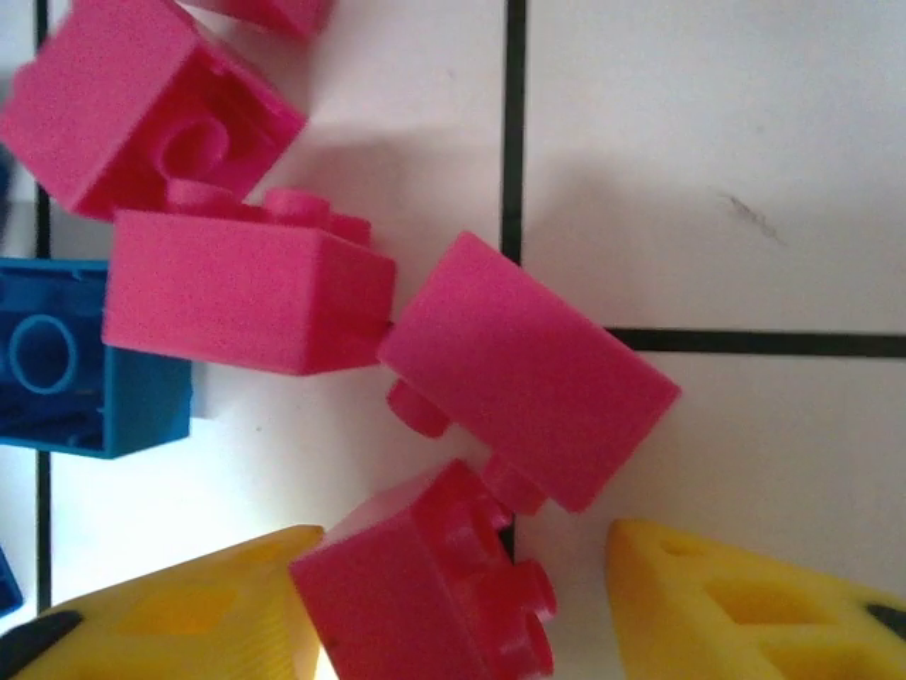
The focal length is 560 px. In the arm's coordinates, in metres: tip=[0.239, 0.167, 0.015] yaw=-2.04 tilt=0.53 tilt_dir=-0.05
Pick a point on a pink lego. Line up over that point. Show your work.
Pink lego: pixel (414, 594)
Where the gripper would land: (464, 552)
Gap right in the image ≈ -0.001 m
Gap up in the image ≈ 0.003 m
Image right, in the arm's axes = (cos(yaw), sin(yaw)) = (cos(-2.04), sin(-2.04)) = (-0.452, -0.892)
Image up, in the arm's axes = (-sin(yaw), cos(yaw)) = (0.892, -0.452)
Move = gap right × image right + gap up × image up = -0.001 × (-0.452, -0.892) + 0.003 × (0.892, -0.452) = (0.003, 0.000) m
Goal = tip + move = (0.239, 0.167) + (0.003, 0.000) = (0.242, 0.167) m
Distance to move = √(0.003² + 0.000²) = 0.003 m
Already lined up (within 0.02 m)? 0.003 < 0.02, so yes
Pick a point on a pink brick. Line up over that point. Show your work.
Pink brick: pixel (128, 105)
Where the gripper would land: (464, 552)
Gap right in the image ≈ -0.039 m
Gap up in the image ≈ 0.069 m
Image right, in the arm's axes = (cos(yaw), sin(yaw)) = (cos(-2.04), sin(-2.04)) = (-0.452, -0.892)
Image up, in the arm's axes = (-sin(yaw), cos(yaw)) = (0.892, -0.452)
Move = gap right × image right + gap up × image up = -0.039 × (-0.452, -0.892) + 0.069 × (0.892, -0.452) = (0.079, 0.004) m
Goal = tip + move = (0.239, 0.167) + (0.079, 0.004) = (0.318, 0.171) m
Distance to move = √(0.079² + 0.004²) = 0.079 m
Already lined up (within 0.02 m)? 0.079 ≥ 0.02, so no
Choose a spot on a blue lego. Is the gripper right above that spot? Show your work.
Blue lego: pixel (77, 395)
Where the gripper would land: (464, 552)
Gap right in the image ≈ -0.066 m
Gap up in the image ≈ 0.028 m
Image right, in the arm's axes = (cos(yaw), sin(yaw)) = (cos(-2.04), sin(-2.04)) = (-0.452, -0.892)
Image up, in the arm's axes = (-sin(yaw), cos(yaw)) = (0.892, -0.452)
Move = gap right × image right + gap up × image up = -0.066 × (-0.452, -0.892) + 0.028 × (0.892, -0.452) = (0.055, 0.046) m
Goal = tip + move = (0.239, 0.167) + (0.055, 0.046) = (0.294, 0.213) m
Distance to move = √(0.055² + 0.046²) = 0.072 m
Lined up (within 0.02 m)? 0.072 ≥ 0.02, so no
